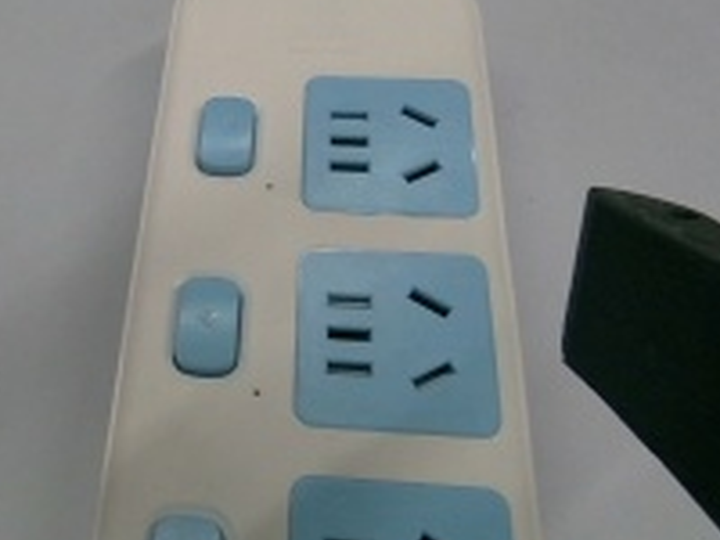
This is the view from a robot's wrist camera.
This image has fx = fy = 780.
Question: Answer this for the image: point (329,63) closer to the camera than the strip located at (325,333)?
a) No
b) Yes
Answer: a

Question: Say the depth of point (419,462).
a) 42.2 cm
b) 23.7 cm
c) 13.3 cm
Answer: c

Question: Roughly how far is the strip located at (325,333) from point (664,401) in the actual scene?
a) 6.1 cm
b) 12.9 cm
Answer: a

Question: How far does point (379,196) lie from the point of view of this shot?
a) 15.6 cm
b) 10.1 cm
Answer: a

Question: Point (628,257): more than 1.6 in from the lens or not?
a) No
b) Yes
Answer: b

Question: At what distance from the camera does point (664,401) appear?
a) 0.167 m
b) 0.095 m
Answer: b

